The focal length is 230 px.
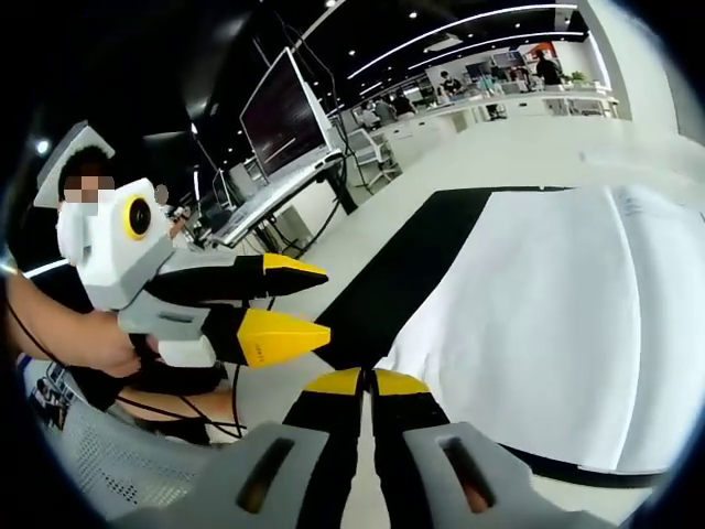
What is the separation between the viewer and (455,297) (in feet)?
0.61

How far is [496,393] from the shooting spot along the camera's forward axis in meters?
0.11

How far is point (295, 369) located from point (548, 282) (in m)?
0.24

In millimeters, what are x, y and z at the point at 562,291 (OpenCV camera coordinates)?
(148, 16, 125)

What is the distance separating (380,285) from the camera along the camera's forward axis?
249 millimetres

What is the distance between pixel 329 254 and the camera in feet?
1.24

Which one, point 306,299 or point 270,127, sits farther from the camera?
point 270,127

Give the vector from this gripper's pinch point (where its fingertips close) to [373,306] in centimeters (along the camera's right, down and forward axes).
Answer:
(0.7, -2.5, 10.2)

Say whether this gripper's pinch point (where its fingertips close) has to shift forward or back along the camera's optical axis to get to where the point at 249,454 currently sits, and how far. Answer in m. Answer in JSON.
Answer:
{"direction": "back", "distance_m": 0.082}

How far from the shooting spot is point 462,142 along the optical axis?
592mm

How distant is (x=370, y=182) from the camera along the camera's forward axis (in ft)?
10.87

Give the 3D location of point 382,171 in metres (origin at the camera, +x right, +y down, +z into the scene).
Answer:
(0.287, -1.398, 3.109)

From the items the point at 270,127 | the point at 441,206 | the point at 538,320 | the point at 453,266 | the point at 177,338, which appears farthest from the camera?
the point at 270,127

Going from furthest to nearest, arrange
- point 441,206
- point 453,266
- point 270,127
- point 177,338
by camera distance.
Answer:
point 270,127
point 441,206
point 453,266
point 177,338

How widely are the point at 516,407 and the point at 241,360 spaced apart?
15.6 centimetres

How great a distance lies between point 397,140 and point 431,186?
2.60 m

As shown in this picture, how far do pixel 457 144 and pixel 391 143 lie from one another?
2411mm

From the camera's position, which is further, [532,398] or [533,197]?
[533,197]

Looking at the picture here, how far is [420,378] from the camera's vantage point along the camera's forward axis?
0.14m

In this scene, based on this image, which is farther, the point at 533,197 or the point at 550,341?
the point at 533,197

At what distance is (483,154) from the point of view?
43.2 centimetres

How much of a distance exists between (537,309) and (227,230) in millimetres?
431

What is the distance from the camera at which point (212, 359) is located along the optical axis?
10.0 cm

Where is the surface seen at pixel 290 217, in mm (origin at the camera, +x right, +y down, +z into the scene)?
(-615, -439, 1879)

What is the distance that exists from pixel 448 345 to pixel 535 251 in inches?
4.70

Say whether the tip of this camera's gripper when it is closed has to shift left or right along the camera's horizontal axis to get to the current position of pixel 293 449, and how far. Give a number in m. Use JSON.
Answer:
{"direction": "left", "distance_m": 0.023}

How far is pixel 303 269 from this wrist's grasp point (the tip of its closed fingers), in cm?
8.3
